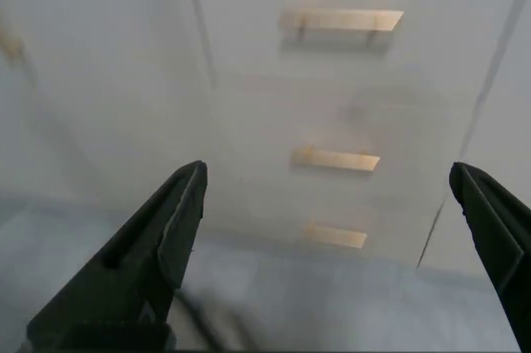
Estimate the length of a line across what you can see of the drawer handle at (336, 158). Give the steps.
Physical size: about 14.6 cm
Edges: (292, 154), (377, 163)
Size in pixels = sqrt((377 - 292)^2 + (163 - 154)^2) = 85 px
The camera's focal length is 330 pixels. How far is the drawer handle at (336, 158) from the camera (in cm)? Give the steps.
Depth = focal length * physical size / size in pixels = 330 * 14.6 / 85 = 56.7 cm
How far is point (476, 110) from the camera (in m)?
0.44
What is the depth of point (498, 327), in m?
0.74
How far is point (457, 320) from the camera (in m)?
0.75
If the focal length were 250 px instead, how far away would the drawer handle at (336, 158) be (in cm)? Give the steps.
Depth = focal length * physical size / size in pixels = 250 * 14.6 / 85 = 42.9 cm
